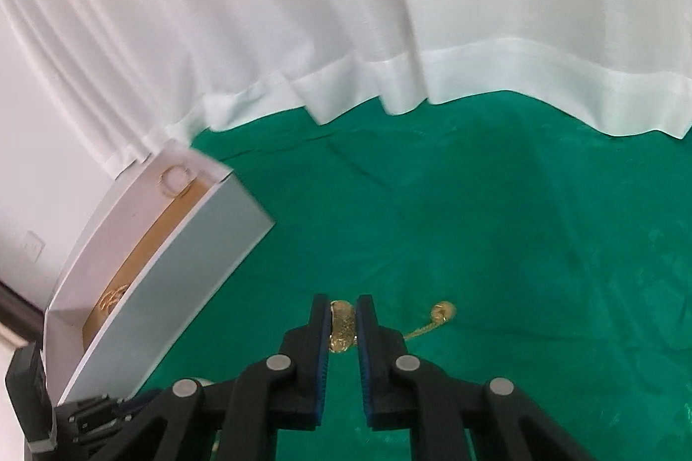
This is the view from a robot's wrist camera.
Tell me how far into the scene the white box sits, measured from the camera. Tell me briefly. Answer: Looks like 34.0 centimeters.
